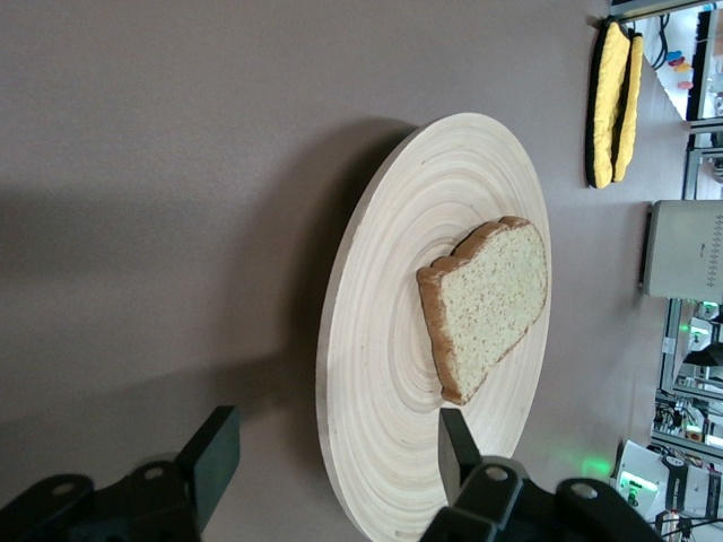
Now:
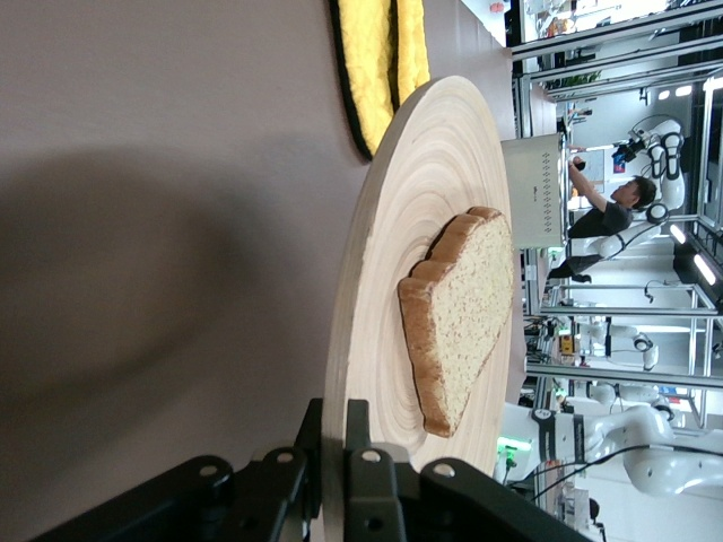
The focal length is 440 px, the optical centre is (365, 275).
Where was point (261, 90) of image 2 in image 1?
[556, 127]
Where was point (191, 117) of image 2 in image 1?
[534, 135]
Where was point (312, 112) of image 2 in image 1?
[572, 145]
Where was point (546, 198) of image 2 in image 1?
[713, 255]
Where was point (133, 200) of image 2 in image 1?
hidden
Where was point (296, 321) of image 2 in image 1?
hidden
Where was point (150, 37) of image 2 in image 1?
[530, 93]
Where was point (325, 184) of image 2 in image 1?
[569, 193]
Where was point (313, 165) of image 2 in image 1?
[566, 178]
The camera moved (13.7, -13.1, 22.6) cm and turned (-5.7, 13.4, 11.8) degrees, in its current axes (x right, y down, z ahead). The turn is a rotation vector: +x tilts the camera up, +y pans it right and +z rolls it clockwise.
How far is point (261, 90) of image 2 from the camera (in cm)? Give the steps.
Match in image 1: (556, 127)
Lens distortion: small
With the camera's turn undone = (556, 127) rotated by (5.7, -13.4, -11.8) degrees = (412, 62)
Parallax in x = 412 - 261 = 151 px
Pixels from centre = 412 - 365 = 47 px
Depth = (focal length * move right - pixels from centre * move ahead) / parallax = (440 * 13.7 - 47 * 22.6) / 151 = (6028 - 1062.2) / 151 = 4965.8 / 151 = 32.9 cm
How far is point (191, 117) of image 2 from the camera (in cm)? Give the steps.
Match in image 1: (534, 135)
Lens distortion: small
With the camera's turn undone = (534, 135) rotated by (5.7, -13.4, -11.8) degrees = (393, 73)
Parallax in x = 393 - 191 = 202 px
Pixels from centre = 393 - 365 = 28 px
Depth = (focal length * move right - pixels from centre * move ahead) / parallax = (440 * 13.7 - 28 * 22.6) / 202 = (6028 - 632.8) / 202 = 5395.2 / 202 = 26.7 cm
